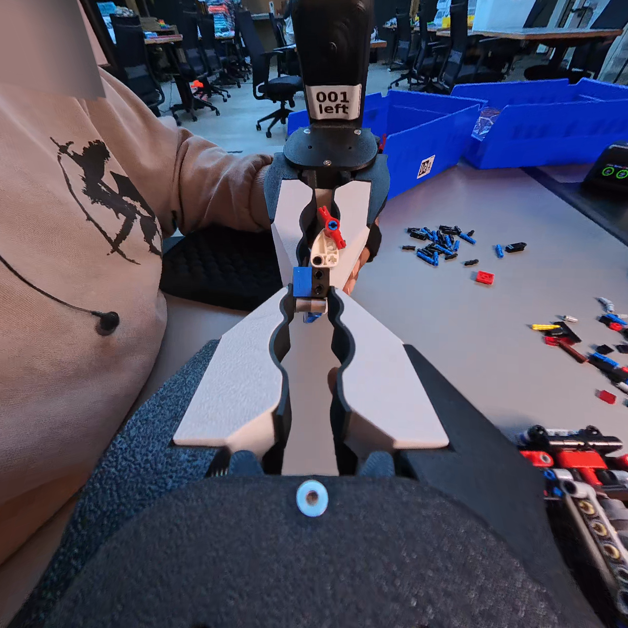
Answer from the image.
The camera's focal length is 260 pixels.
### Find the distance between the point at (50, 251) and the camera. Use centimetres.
16.9 centimetres.

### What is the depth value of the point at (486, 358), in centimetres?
23.3 centimetres.

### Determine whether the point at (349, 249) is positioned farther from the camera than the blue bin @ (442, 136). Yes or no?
No.

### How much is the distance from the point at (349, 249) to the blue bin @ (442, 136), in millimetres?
404 millimetres.

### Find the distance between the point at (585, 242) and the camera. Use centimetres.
34.1 centimetres.

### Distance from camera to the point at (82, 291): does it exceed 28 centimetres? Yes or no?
No.

